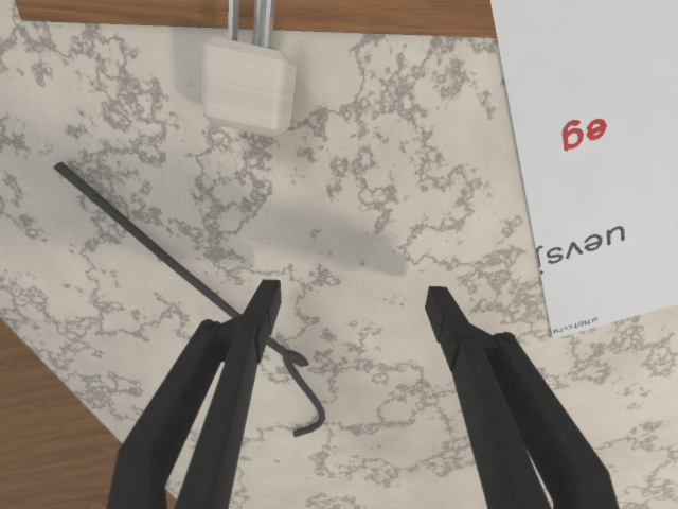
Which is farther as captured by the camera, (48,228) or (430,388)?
(430,388)

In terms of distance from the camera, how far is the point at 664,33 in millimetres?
124

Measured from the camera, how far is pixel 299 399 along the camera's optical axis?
0.228m

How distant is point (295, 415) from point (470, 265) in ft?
0.554

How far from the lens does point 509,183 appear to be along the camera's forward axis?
15.4cm

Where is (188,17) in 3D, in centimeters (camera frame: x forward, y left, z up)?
(12.7, 6.1, 9.6)

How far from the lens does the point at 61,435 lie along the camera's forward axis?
5.836 ft

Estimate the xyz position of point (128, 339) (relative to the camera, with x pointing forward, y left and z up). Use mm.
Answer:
(207, 139, -57)

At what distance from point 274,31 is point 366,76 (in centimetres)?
4.2

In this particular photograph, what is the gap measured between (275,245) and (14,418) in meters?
2.511

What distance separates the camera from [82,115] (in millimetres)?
145

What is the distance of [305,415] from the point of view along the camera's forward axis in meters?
0.236

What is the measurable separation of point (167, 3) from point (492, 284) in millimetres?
204

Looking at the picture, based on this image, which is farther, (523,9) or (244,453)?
(244,453)

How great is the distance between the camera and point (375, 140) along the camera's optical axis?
0.147 m

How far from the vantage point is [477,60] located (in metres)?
0.132

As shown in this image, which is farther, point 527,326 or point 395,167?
point 527,326
